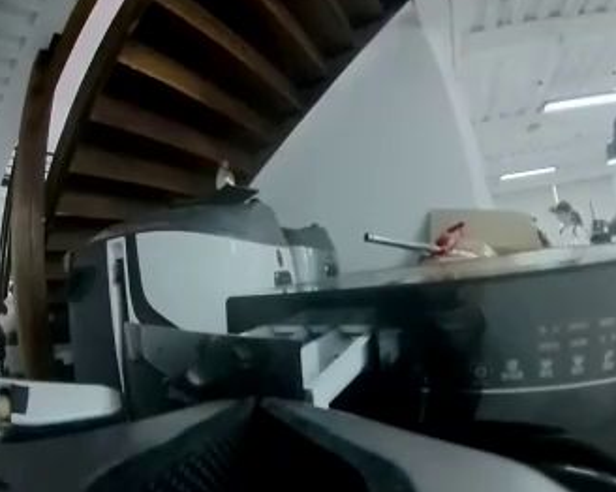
Question: I need the actual distance from pixel (21, 132) to pixel (154, 434), not the on-screen one.
(a) 187.6 centimetres (b) 86.0 centimetres (c) 409.4 centimetres (d) 39.4 centimetres
Answer: (a)

Question: Estimate the distance from the camera to pixel (213, 94).
(a) 90.6 centimetres (b) 134.2 centimetres
Answer: (b)

Question: At what distance from the camera does pixel (154, 434) appear?
(a) 9.5 centimetres (b) 6.3 centimetres (c) 4.2 centimetres (d) 2.8 centimetres
Answer: (b)

Question: depth of pixel (252, 297)
(a) 9.0 centimetres (b) 62.7 centimetres (c) 17.2 centimetres (d) 32.8 centimetres
Answer: (d)

Question: in the picture how much farther away pixel (410, 19) is than pixel (21, 132)
(a) 102.0 centimetres (b) 33.1 centimetres (c) 18.8 centimetres (d) 58.1 centimetres
Answer: (d)

Question: Straight-line distance, pixel (410, 19) to pixel (213, 94)?
(a) 63.9 centimetres (b) 139.5 centimetres
Answer: (b)

Question: From where this photo was taken, how far away is pixel (171, 62)?
(a) 165.6 centimetres (b) 251.4 centimetres (c) 71.9 centimetres (d) 109.1 centimetres
Answer: (d)

Question: depth of pixel (275, 147)
(a) 45.7 centimetres (b) 192.0 centimetres (c) 73.8 centimetres (d) 119.0 centimetres
Answer: (b)

